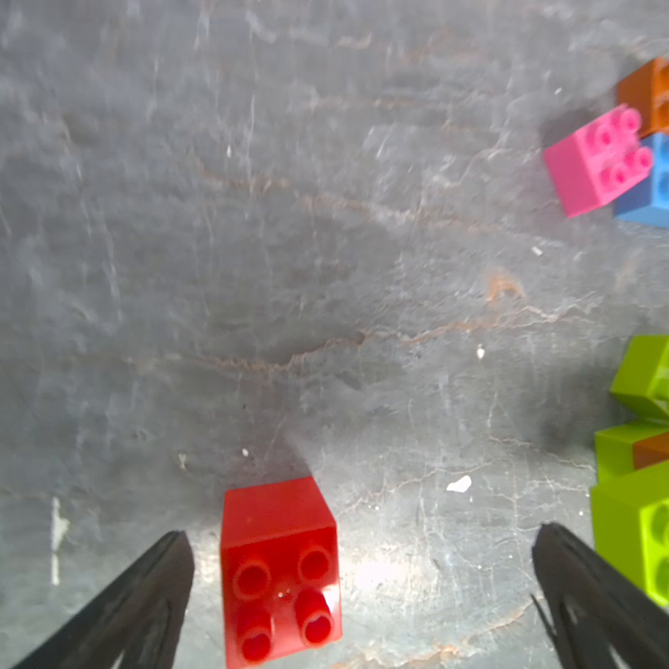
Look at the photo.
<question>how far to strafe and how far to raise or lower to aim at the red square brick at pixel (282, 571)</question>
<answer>left by 2.1 centimetres / down by 1.2 centimetres</answer>
